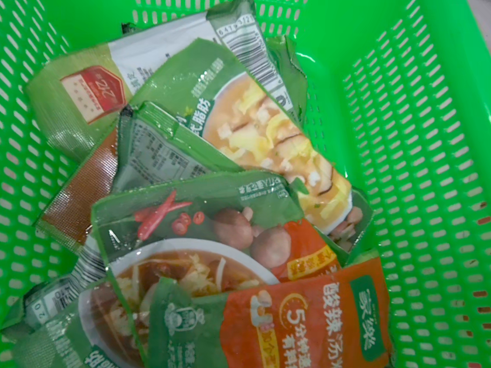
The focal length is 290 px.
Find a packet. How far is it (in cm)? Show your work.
Position in the image: (202, 86)
Endpoints: (163, 65), (351, 192)
Size in pixels = sqrt((351 - 163)^2 + (192 - 65)^2) = 227 px
Real size ≈ 12.6 cm
Depth = focal length * real size / size in pixels = 290 * 12.6 / 227 = 16.1 cm
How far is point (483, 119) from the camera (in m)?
0.15
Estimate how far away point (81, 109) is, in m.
0.15
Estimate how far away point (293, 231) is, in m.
0.14
